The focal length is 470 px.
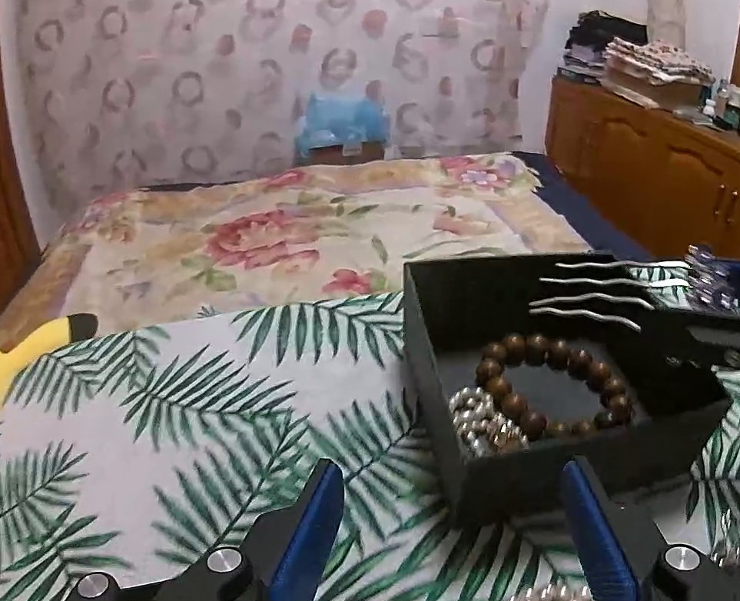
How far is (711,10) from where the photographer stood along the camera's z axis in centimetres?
132.7

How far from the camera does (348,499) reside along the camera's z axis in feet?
0.66

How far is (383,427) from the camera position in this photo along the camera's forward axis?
0.23 meters

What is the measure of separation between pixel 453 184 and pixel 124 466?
120.2 cm

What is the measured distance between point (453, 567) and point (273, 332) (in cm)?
18.4

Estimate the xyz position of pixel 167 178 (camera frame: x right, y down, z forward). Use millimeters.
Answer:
(-911, -546, 1921)

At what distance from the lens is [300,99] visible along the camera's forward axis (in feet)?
6.17

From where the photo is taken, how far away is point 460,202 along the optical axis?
3.913 feet

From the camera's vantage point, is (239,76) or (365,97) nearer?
(239,76)

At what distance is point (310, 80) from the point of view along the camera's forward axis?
1847 mm

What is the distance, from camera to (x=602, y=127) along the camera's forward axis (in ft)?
5.54

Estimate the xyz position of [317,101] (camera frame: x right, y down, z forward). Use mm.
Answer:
(-248, -852, 1902)

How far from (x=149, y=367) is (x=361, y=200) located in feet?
3.18

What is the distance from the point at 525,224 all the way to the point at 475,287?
35.15 inches

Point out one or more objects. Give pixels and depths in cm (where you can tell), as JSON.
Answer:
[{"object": "brown bead bracelet", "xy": [554, 386]}, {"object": "wooden cabinet", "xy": [694, 194], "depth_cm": 126.0}, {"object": "pearl strand", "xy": [482, 417]}, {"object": "black jewelry box", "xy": [519, 480], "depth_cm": 16.2}]

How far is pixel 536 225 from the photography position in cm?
107.6

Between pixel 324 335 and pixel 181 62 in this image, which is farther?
pixel 181 62
